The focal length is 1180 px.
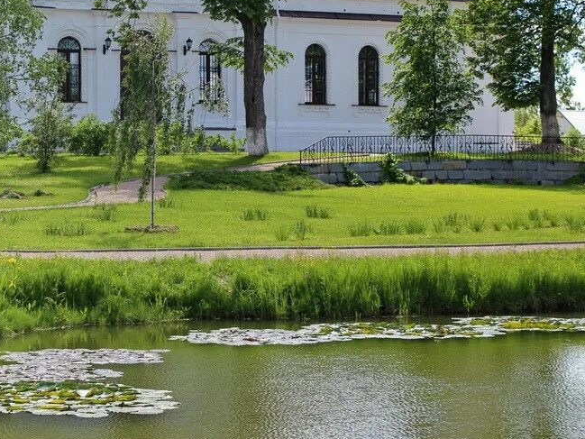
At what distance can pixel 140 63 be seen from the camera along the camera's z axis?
2352cm

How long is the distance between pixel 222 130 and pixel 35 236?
30.5m

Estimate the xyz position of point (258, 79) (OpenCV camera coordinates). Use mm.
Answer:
(-1233, -5029, 42529)

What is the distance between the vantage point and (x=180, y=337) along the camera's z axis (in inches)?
560

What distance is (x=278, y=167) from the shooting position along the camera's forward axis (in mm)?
36336

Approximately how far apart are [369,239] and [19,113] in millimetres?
30752

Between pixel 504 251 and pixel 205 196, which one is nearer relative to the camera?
pixel 504 251

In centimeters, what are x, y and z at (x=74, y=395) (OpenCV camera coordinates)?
(-197, 159, 1064)

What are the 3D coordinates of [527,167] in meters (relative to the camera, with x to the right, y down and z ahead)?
(8.21, -1.83, 41.59)

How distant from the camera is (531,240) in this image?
71.9ft

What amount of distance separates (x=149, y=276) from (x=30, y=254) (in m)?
3.85

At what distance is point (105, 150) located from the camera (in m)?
44.8

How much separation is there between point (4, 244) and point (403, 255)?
23.7 feet

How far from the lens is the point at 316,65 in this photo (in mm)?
55374

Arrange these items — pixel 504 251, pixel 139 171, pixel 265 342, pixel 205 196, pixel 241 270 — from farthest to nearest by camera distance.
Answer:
1. pixel 139 171
2. pixel 205 196
3. pixel 504 251
4. pixel 241 270
5. pixel 265 342

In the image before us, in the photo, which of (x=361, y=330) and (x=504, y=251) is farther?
(x=504, y=251)

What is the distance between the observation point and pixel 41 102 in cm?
4011

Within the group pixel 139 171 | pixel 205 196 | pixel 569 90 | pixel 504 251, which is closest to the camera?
pixel 504 251

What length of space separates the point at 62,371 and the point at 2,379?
66 cm

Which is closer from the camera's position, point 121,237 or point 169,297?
point 169,297

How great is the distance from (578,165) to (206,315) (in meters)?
28.2

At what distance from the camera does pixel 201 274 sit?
1618 centimetres

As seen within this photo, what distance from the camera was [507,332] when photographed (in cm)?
1463
